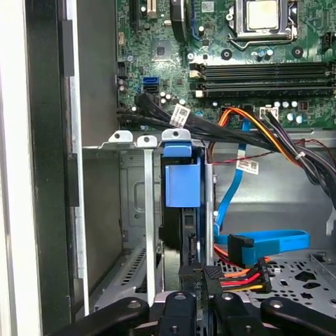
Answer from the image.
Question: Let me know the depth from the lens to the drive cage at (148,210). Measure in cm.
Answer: The drive cage at (148,210) sits about 17.7 centimetres away.

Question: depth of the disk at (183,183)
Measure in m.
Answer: Roughly 0.171 metres from the viewpoint.

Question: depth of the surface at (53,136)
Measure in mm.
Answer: About 161 millimetres.

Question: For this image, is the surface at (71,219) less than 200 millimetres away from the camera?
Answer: Yep

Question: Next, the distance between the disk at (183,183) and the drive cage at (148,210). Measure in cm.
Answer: Straight line: 2.9 centimetres.

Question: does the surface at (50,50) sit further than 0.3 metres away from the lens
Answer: Nope

